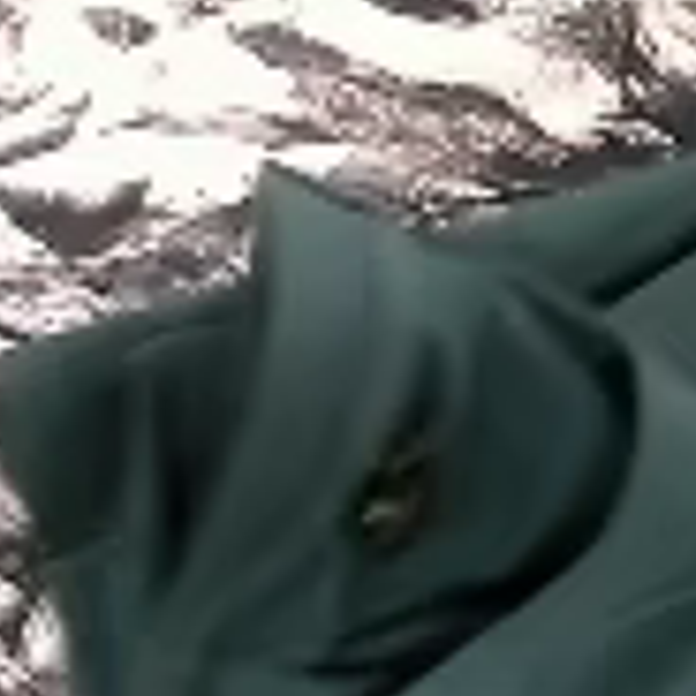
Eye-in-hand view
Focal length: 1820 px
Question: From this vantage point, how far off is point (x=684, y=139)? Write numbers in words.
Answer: Forty-eight centimetres.

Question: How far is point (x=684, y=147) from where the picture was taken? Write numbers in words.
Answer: Forty-eight centimetres.

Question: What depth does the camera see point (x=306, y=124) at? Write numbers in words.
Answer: Forty-four centimetres.

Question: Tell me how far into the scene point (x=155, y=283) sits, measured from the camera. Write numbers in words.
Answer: Forty-two centimetres.

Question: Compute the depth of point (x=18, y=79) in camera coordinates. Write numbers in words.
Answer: Forty-two centimetres.

